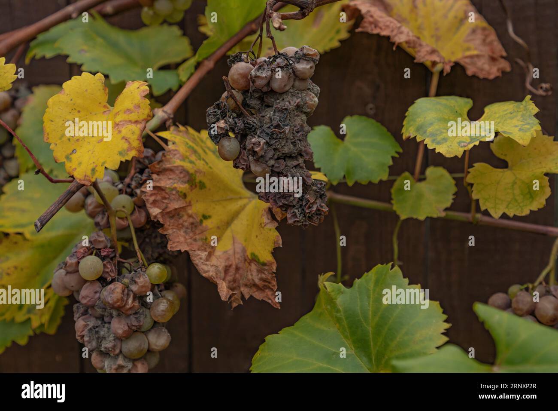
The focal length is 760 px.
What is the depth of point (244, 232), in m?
0.574
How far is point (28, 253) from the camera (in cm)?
63.5
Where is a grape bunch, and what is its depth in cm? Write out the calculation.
Pixel: (273, 126)
Opposite edges: (258, 59), (295, 223)
Apparent size = √((295 − 258)² + (223 − 59)²) = 168 px
Physical size ≈ 11.0 cm
Distance = focal length × physical size ÷ apparent size = 760 × 11.0 ÷ 168 = 49.8 cm
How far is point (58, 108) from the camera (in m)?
0.523
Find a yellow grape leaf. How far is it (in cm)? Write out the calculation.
Pixel: (213, 217)
Opposite edges: (160, 133), (274, 306)
Apparent size = √((274 − 160)² + (306 − 133)²) = 207 px
Physical size ≈ 15.2 cm
Distance = focal length × physical size ÷ apparent size = 760 × 15.2 ÷ 207 = 55.8 cm
